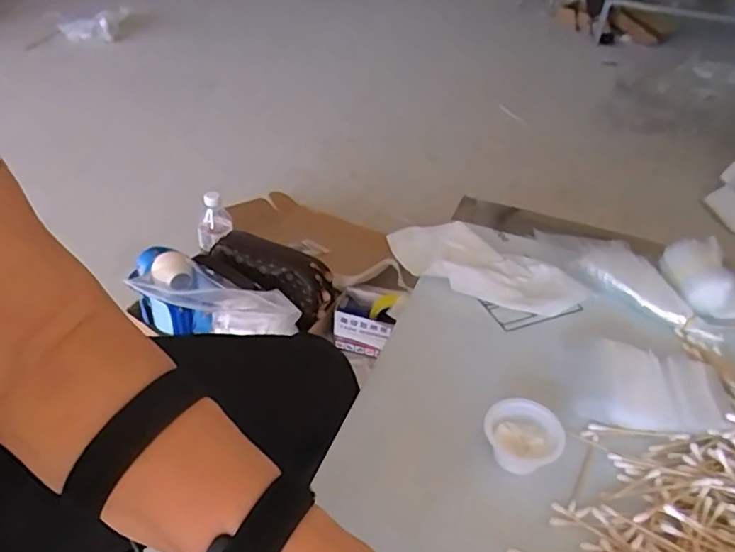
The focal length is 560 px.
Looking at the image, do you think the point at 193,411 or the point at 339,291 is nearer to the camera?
the point at 193,411

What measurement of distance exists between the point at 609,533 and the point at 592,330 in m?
0.181

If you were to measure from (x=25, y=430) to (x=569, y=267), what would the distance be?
484 mm

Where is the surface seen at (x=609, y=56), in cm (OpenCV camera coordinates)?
(108.6, -98.3, 249.7)

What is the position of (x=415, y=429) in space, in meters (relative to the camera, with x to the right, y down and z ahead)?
(0.050, 0.161, 0.584)

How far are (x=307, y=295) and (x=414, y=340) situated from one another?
0.458 meters

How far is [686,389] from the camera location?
0.437 meters

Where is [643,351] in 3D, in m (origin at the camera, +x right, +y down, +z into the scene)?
(0.226, 0.062, 0.457)

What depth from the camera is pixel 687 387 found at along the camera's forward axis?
1.438ft

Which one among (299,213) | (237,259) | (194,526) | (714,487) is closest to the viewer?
(194,526)

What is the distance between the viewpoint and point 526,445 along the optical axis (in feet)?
1.282

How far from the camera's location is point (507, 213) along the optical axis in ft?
2.202

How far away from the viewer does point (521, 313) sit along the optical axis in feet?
1.712

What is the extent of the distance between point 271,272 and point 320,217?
459 mm

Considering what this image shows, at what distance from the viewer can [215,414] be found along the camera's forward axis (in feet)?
0.923

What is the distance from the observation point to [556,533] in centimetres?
36.1

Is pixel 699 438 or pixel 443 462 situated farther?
pixel 443 462

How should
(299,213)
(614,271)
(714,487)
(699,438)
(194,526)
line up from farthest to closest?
(299,213), (614,271), (699,438), (714,487), (194,526)

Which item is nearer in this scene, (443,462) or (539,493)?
(539,493)

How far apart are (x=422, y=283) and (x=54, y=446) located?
37.8 centimetres

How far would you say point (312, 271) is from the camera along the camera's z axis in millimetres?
1039

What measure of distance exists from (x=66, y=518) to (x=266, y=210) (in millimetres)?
1103

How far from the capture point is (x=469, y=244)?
1.904ft
